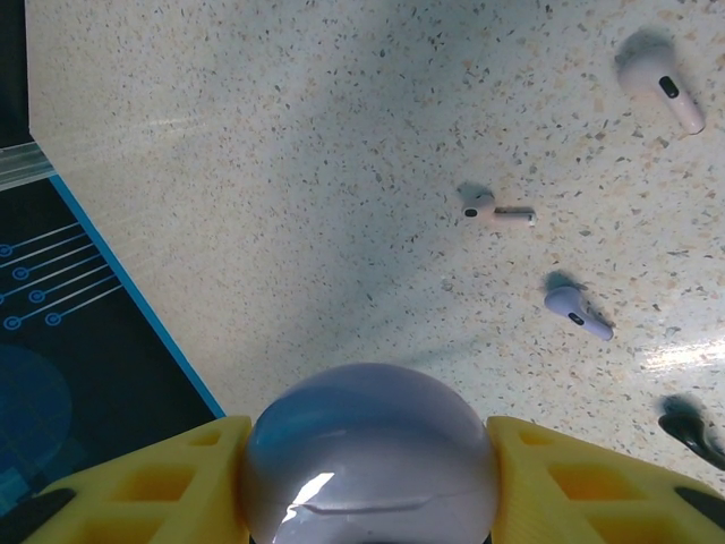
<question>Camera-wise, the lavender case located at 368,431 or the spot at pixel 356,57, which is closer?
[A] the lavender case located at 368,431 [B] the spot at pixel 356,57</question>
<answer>A</answer>
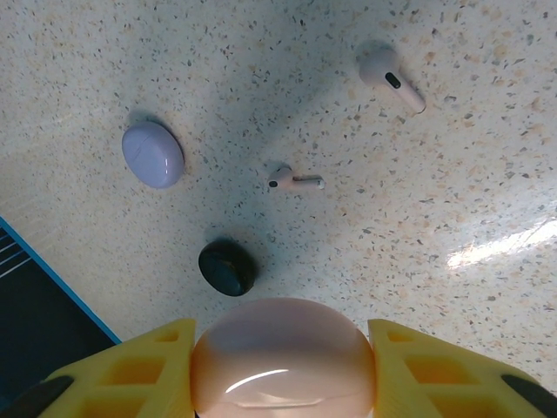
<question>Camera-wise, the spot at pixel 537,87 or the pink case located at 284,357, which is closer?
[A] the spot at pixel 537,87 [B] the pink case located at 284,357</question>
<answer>B</answer>
